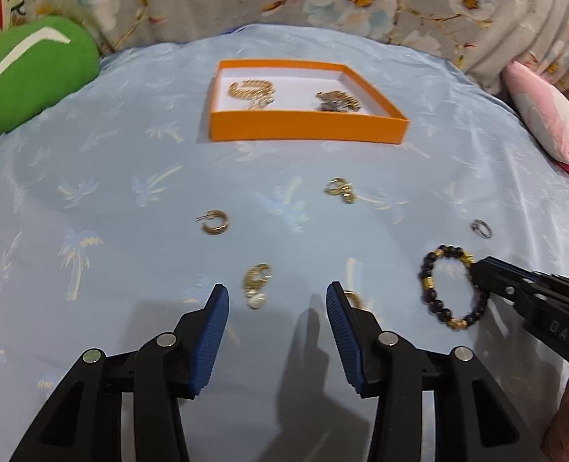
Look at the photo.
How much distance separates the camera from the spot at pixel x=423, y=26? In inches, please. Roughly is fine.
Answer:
about 18 in
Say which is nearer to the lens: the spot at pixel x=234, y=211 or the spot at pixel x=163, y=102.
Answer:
the spot at pixel x=234, y=211
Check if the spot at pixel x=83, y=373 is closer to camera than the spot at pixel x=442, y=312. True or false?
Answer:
true
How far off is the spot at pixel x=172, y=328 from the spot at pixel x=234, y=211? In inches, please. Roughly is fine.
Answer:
about 4 in
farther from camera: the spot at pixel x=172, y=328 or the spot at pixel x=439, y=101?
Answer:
the spot at pixel x=439, y=101
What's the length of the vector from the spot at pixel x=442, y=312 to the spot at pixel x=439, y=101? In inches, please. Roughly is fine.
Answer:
about 17 in
